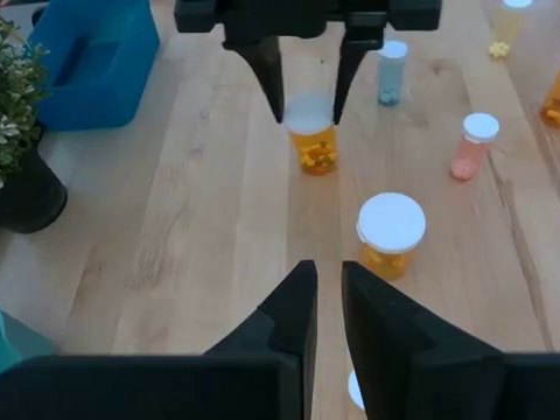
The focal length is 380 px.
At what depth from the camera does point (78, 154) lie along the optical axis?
1.421ft

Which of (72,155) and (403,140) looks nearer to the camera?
(403,140)

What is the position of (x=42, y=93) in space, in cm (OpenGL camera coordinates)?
(-18.8, 9.2, -30.6)

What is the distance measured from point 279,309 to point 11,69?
301mm

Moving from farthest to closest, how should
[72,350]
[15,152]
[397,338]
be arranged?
[72,350]
[15,152]
[397,338]

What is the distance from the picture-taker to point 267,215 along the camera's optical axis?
350 mm

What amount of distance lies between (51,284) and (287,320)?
35.0 centimetres

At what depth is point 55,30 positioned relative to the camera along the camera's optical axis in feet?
1.602

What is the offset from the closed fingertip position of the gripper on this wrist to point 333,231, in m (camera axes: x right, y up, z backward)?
(0.032, 0.001, -0.221)

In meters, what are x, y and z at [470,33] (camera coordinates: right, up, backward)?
(0.226, 0.209, -0.436)

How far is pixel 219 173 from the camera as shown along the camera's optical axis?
38.5 cm

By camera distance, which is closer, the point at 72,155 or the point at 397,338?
the point at 397,338

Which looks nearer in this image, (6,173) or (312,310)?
(312,310)

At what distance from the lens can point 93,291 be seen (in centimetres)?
33.8

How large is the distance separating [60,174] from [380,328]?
17.33 inches

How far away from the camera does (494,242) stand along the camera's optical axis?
0.301 m

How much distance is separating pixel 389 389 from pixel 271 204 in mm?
291

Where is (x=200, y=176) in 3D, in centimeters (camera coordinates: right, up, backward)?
(-8.0, 3.4, -38.7)

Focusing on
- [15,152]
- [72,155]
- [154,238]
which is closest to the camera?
[15,152]

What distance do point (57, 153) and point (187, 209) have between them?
190 mm

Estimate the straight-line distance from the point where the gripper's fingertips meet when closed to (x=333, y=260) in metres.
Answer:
0.210

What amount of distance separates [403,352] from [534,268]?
288 mm

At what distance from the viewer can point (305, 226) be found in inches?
13.27

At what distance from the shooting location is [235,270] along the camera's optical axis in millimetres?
326

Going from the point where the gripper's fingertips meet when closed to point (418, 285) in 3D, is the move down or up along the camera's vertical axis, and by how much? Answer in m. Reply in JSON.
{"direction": "down", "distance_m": 0.039}

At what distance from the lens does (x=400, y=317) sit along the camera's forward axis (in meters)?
0.070

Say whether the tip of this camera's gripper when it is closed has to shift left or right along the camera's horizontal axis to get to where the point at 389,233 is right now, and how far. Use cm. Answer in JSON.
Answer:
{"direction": "right", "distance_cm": 5.8}
